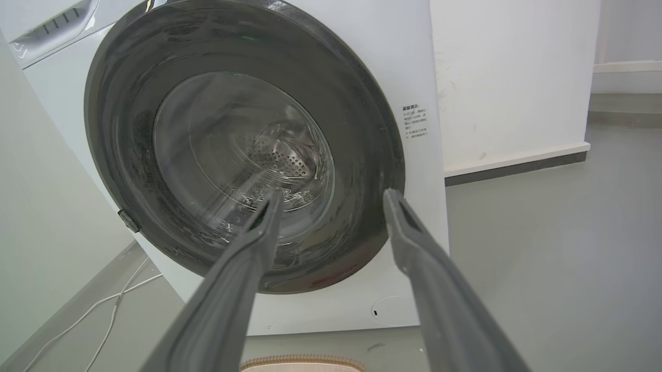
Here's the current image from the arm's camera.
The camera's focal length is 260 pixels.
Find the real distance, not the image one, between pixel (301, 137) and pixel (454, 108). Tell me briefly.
I'd say 680 mm.

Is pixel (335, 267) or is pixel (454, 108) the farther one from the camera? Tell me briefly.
My answer is pixel (454, 108).

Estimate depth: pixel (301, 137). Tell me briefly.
The depth is 427 mm.

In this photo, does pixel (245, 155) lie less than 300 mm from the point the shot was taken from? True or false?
False.

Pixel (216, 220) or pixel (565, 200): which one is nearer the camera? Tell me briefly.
The closer one is pixel (216, 220).

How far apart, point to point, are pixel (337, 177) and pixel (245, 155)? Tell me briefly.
I get 190 mm.

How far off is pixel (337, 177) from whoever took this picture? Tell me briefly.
Looks like 386 mm.

